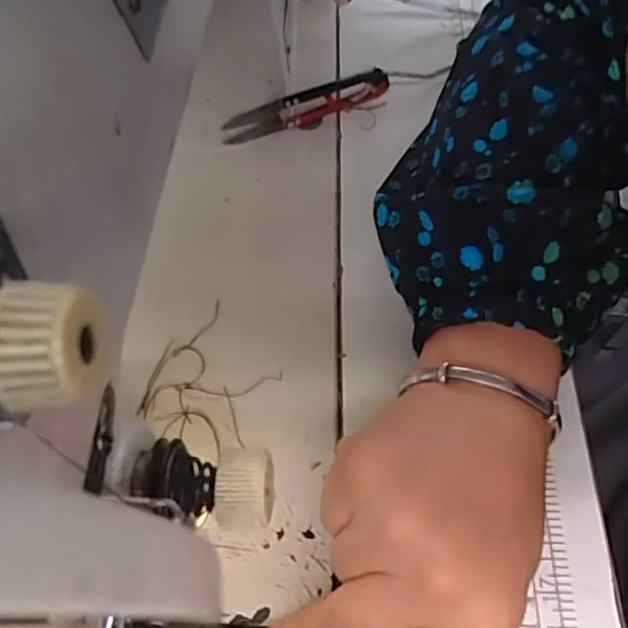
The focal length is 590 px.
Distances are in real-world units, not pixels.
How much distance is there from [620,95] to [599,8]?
0.131ft

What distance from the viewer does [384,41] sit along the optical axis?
1.316ft

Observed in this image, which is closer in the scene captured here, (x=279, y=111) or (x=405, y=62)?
(x=279, y=111)

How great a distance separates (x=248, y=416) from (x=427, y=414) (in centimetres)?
10.2

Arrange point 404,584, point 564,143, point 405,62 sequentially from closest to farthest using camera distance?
point 404,584 < point 564,143 < point 405,62

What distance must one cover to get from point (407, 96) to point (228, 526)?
277mm

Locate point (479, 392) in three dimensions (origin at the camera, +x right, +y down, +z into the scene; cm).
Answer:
(6.1, 2.9, 21.7)

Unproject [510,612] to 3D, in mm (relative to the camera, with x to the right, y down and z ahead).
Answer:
(62, 93, 183)

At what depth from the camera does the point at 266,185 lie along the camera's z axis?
1.125 ft

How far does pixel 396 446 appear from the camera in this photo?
20.1cm

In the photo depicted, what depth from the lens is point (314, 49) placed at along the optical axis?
38.4 centimetres

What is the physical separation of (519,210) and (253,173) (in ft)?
0.561

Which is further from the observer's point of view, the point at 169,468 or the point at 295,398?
the point at 295,398

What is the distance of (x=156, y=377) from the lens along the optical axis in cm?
29.6

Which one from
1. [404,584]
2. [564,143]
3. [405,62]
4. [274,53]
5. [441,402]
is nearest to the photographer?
[404,584]

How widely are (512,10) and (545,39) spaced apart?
33 millimetres

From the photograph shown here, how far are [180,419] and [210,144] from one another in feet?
0.543

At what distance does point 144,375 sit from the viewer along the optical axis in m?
0.297

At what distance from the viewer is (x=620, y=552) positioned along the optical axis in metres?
0.389

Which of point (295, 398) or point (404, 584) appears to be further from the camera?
point (295, 398)

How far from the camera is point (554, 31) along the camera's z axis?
276 mm

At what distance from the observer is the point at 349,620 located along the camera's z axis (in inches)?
8.03

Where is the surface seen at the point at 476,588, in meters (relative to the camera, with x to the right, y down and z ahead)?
(0.050, 0.084, 0.180)
